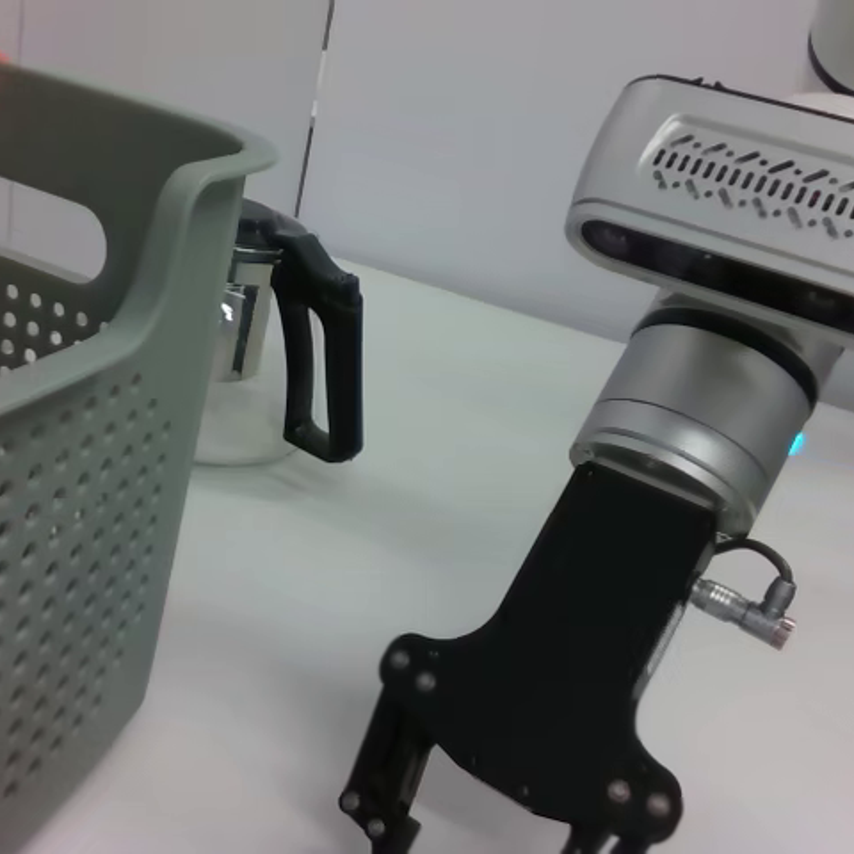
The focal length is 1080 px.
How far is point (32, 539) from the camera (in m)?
0.250
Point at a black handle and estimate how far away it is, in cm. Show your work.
Pixel: (310, 283)
Opposite edges: (312, 236), (331, 461)
Apparent size = √((331 - 312)² + (461 - 236)²) = 226 px
Real size ≈ 10.8 cm
Distance = focal length × real size / apparent size = 1080 × 10.8 / 226 = 51.6 cm
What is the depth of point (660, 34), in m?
0.799
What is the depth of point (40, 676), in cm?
27.8
